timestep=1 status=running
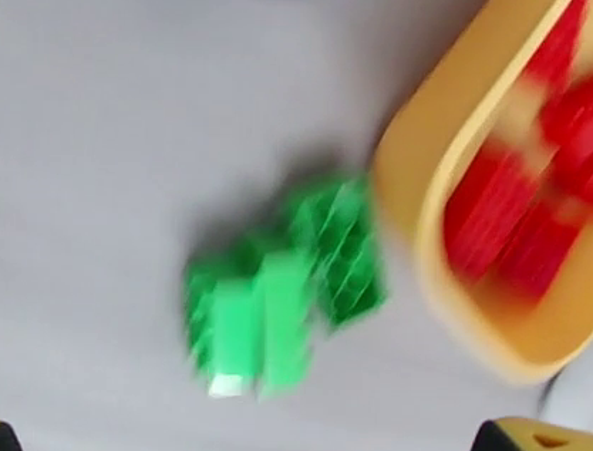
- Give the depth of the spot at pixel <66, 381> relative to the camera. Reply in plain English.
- The range from the camera to the spot at pixel <66, 381> is 24.9 cm.
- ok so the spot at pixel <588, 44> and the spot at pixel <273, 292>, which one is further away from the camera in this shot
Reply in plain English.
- Of the spot at pixel <588, 44> and the spot at pixel <273, 292>, the one sitting further away is the spot at pixel <588, 44>.
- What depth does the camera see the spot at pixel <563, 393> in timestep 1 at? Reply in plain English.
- The distance from the camera to the spot at pixel <563, 393> in timestep 1 is 37.6 cm.
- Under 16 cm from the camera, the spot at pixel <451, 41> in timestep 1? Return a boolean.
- false
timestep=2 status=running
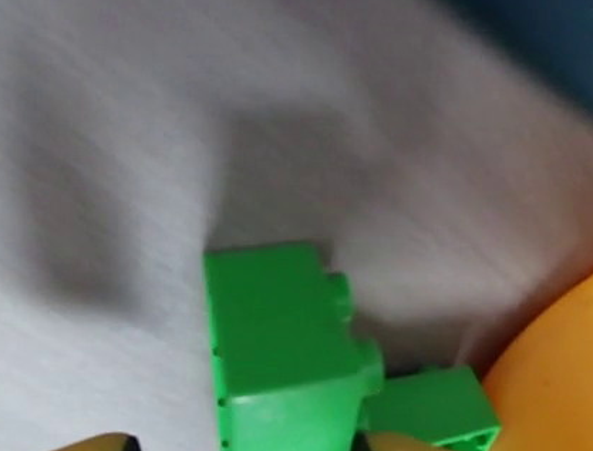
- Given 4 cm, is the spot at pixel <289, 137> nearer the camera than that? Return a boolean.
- false
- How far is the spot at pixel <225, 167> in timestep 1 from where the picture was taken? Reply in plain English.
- Relative to the camera, the spot at pixel <225, 167> in timestep 1 sits at a depth of 24.4 cm.
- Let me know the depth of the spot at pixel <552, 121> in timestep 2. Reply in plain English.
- The distance between the lens and the spot at pixel <552, 121> in timestep 2 is 10.2 cm.
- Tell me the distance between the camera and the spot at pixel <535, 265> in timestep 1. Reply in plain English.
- Seen from the camera, the spot at pixel <535, 265> in timestep 1 lies at a depth of 30.4 cm.
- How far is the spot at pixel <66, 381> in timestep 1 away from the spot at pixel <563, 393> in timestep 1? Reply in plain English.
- The distance from the spot at pixel <66, 381> in timestep 1 to the spot at pixel <563, 393> in timestep 1 is 32.1 cm.
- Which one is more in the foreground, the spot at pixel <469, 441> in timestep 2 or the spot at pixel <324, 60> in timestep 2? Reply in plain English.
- When the spot at pixel <469, 441> in timestep 2 and the spot at pixel <324, 60> in timestep 2 are compared by distance to the camera, the closer is the spot at pixel <324, 60> in timestep 2.
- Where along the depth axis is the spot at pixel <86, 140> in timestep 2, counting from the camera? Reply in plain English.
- Looking through the camera, the spot at pixel <86, 140> in timestep 2 is about 8.4 cm away.
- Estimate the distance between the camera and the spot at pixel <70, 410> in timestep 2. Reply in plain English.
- From the lens, the spot at pixel <70, 410> in timestep 2 is about 11.6 cm away.
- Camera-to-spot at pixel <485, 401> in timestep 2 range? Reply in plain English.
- The camera sees the spot at pixel <485, 401> in timestep 2 at a depth of 12.3 cm.
